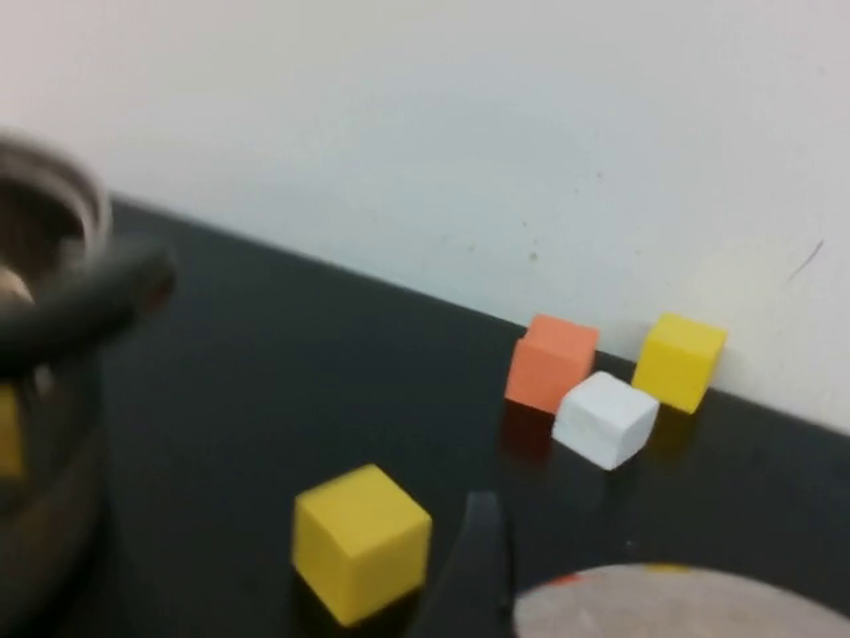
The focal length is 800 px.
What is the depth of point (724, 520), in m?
0.37
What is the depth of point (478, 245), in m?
0.50
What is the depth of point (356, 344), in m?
0.46
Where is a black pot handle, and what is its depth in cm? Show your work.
Location: (93, 302)
Edges: (62, 276), (101, 343)
Apparent size = √((101 − 62)² + (343 − 276)²) = 78 px
Actual size ≈ 1.8 cm
Distance from the camera = focal length × actual size ÷ apparent size = 800 × 1.8 ÷ 78 = 18.5 cm
